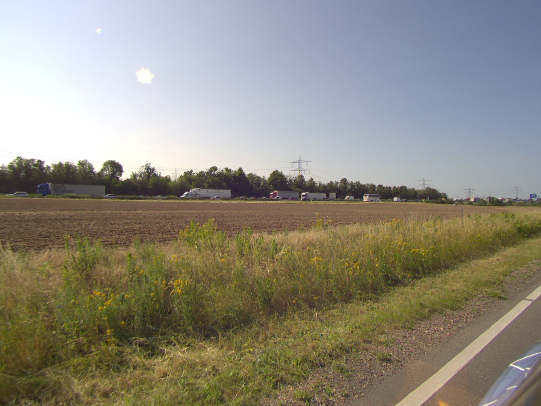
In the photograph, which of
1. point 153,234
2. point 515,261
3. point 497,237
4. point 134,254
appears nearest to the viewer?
point 134,254

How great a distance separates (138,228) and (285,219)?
9.42 m

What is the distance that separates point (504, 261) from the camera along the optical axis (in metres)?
8.66

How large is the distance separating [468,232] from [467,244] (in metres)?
1.03

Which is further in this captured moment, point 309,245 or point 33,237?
point 33,237

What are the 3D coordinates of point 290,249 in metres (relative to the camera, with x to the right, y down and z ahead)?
(0.42, 0.95, 7.27)

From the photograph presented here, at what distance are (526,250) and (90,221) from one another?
1590 centimetres

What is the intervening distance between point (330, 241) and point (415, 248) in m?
2.12

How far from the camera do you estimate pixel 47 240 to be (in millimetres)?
8572

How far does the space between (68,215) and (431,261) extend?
17060 millimetres

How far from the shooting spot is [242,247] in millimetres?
6541

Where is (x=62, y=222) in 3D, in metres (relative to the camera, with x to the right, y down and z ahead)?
(-8.33, 0.74, 12.94)

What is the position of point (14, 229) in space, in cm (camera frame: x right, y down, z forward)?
(-828, 81, 1040)

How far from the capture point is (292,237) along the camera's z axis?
8762 millimetres

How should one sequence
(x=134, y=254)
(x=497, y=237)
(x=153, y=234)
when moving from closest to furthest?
(x=134, y=254) → (x=153, y=234) → (x=497, y=237)

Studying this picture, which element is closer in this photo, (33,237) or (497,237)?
(33,237)

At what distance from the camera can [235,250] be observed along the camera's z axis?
23.3 feet

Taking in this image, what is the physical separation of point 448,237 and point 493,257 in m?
1.26

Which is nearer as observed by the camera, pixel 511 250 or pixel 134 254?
pixel 134 254

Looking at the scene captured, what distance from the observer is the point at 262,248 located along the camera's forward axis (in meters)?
6.88

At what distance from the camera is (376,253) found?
317 inches

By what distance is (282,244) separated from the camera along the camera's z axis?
8.18 meters

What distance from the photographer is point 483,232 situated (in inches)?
470
